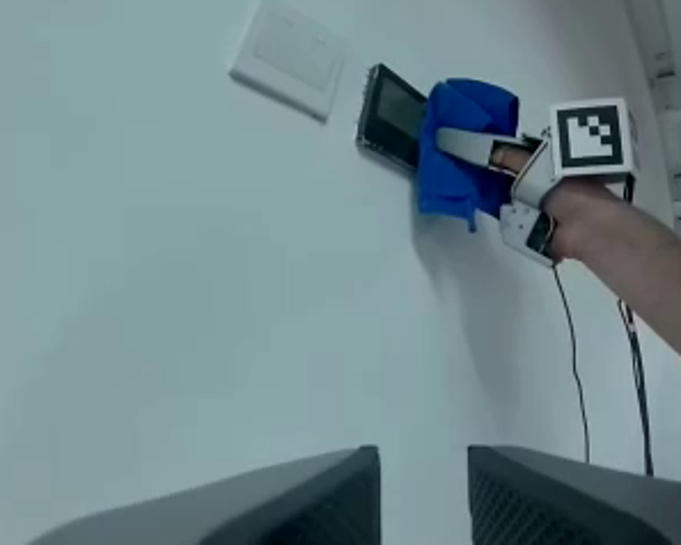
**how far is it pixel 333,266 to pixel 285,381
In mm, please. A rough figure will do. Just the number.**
91

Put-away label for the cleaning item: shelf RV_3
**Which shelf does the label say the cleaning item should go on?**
Shelf RV_3

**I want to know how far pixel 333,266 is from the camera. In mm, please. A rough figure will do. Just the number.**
265

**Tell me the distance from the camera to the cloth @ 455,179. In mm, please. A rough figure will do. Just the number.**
297

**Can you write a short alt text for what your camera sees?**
A hand wearing a device with a black-and-white marker holds a cloth against a small screen on a pale wall.

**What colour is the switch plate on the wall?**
The switch plate is white.

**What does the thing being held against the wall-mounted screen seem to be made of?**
Soft fabric

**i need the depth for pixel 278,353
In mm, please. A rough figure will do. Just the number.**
237

